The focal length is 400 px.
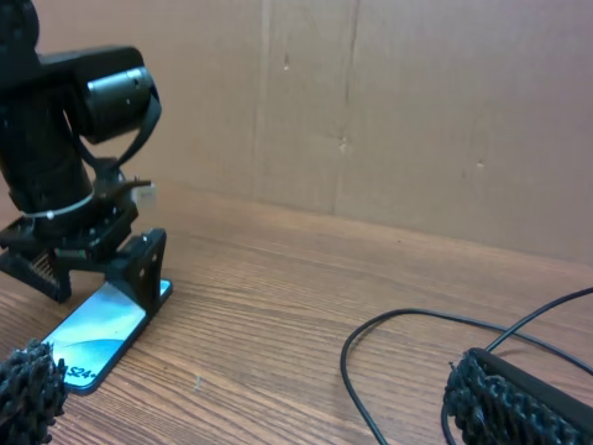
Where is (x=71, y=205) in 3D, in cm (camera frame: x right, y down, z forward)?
(-17.5, -1.3, 29.7)

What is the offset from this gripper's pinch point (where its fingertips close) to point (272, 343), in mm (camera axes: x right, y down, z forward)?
(-16, 78, 280)

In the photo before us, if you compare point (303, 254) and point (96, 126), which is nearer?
point (96, 126)

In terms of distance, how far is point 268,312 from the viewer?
0.418 meters

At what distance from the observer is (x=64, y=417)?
283 mm

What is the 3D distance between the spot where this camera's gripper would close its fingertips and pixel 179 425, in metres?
0.238

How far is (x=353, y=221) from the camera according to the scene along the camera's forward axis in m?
0.645

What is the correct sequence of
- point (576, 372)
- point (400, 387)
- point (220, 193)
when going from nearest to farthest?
point (400, 387) → point (576, 372) → point (220, 193)

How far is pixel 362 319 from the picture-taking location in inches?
16.51

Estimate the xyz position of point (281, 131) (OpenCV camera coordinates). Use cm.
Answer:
(-2.6, -14.6, 64.6)

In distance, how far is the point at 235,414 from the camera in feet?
0.986

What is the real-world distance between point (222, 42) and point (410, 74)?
0.294 m

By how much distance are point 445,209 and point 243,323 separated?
0.360 m

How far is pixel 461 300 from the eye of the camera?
46.2 cm

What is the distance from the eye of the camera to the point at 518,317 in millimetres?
443

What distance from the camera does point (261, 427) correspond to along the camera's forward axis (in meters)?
0.293

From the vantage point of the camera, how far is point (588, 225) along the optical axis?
551 mm

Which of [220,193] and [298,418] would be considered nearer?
[298,418]

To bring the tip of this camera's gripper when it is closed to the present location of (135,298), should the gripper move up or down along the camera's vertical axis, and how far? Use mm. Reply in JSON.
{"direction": "down", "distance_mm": 31}

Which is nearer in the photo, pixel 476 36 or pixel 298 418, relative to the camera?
pixel 298 418

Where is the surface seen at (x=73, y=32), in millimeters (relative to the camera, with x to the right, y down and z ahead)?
(-419, -357, 715)

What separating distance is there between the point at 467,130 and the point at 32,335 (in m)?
0.569

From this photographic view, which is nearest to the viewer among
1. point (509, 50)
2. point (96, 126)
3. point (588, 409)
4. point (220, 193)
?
point (588, 409)

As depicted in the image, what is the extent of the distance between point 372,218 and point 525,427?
575mm

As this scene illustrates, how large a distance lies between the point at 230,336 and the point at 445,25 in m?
0.467

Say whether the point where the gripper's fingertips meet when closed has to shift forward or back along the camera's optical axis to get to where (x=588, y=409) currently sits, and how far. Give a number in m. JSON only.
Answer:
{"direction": "back", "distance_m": 0.026}

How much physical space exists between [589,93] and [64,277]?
0.628m
